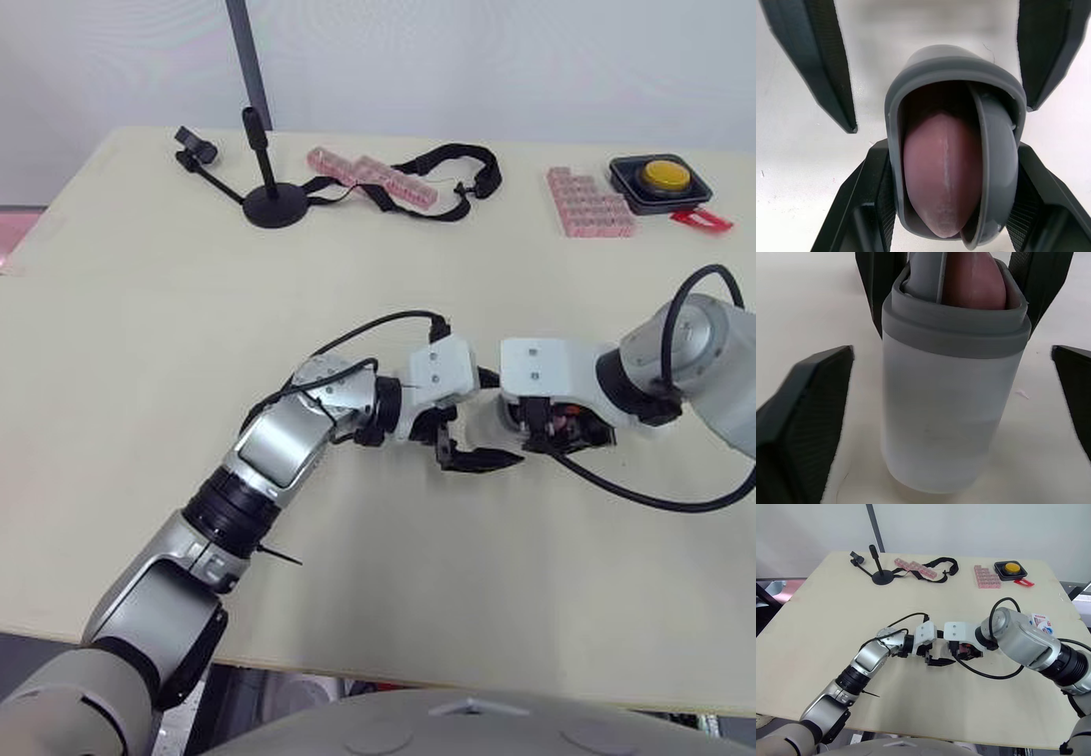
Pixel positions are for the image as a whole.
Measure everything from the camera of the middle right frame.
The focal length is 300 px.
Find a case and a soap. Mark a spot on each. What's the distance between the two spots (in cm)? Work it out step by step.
Case: pixel (947, 408), depth ~ 8.9 cm
Soap: pixel (973, 275), depth ~ 8.4 cm
Offset in the image plane ~ 3.9 cm
Depth offset = 8.9 - 8.4 = 0.5 cm
Total distance = sqrt(offset in the image plane**2 + depth offset**2) = sqrt(3.9**2 + 0.5**2) = 3.9 cm
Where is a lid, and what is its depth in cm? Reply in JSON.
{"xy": [929, 260], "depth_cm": 8.3}
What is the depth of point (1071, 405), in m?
0.090
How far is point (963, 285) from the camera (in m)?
0.084
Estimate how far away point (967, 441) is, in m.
0.098
